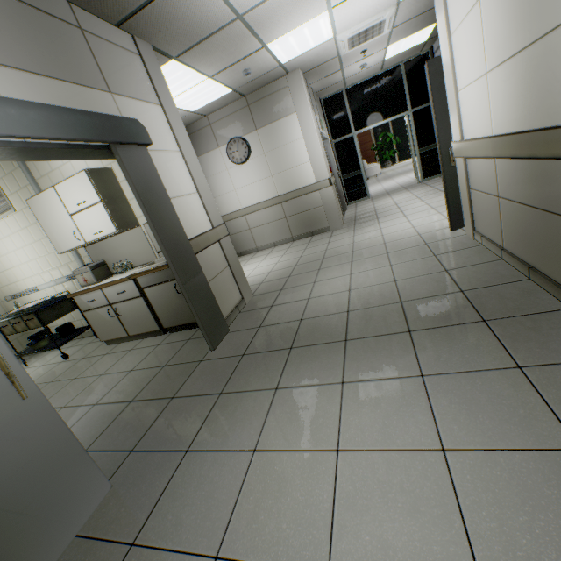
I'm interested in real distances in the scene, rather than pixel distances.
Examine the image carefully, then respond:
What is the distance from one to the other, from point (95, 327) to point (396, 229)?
512 centimetres

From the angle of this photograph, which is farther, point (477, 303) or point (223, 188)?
point (223, 188)

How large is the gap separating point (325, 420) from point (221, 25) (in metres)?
4.34

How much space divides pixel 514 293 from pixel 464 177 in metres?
1.64

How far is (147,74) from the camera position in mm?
3098

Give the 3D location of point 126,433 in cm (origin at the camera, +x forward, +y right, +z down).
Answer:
(221, -121, 121)

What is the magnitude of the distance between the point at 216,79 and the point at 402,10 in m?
3.31

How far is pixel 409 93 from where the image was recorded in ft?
25.9

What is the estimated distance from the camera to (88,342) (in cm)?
491

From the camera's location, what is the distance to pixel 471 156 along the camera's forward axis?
110 inches

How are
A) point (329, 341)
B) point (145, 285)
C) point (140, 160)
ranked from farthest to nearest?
point (145, 285) → point (140, 160) → point (329, 341)

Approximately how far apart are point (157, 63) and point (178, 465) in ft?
13.3

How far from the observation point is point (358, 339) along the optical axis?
7.61 ft

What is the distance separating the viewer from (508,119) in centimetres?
208

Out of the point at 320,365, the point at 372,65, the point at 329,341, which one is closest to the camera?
the point at 320,365

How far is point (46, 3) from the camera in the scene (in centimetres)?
215

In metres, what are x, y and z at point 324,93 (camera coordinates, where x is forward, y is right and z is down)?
(8.03, 1.27, -5.36)

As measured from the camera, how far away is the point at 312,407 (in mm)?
1817

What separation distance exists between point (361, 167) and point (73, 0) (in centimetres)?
795

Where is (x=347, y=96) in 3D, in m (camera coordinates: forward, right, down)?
(8.28, 1.98, -5.42)

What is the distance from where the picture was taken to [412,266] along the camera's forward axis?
3.29 metres

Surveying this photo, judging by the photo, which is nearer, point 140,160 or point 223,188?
point 140,160
